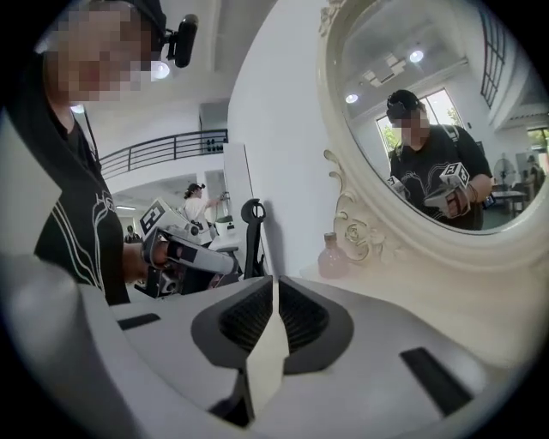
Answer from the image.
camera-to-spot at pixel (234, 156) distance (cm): 145.8
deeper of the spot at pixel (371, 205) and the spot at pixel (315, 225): spot at pixel (315, 225)
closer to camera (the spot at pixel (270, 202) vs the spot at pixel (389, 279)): spot at pixel (389, 279)
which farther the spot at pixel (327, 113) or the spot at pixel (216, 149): spot at pixel (216, 149)
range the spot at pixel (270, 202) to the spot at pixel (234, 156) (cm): 91.0
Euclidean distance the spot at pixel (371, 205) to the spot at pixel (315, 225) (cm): 29.5
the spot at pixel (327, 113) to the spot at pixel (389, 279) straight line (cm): 42.9
